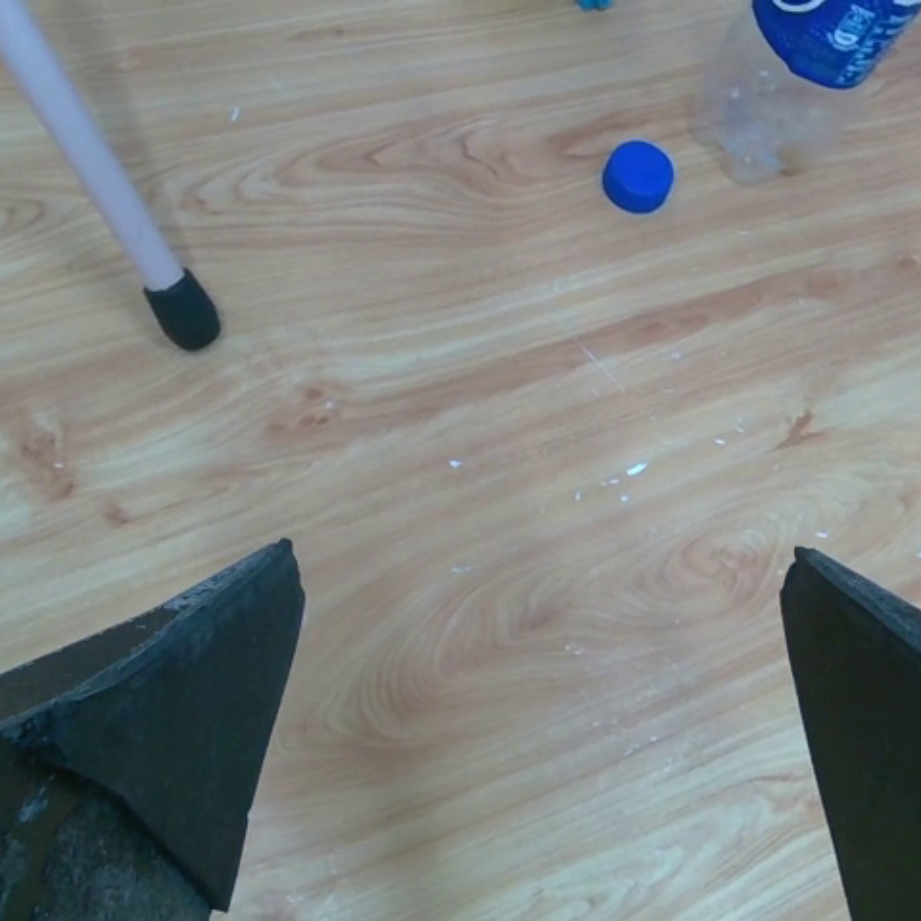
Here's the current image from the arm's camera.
Which side of the bottle at pixel (802, 47) is the dark blue cap at pixel (639, 173) not on, right or left?

right

For a vector drawn from the bottle at pixel (802, 47) to the dark blue cap at pixel (639, 173) in image coordinates, does its horizontal component point left or right?

left

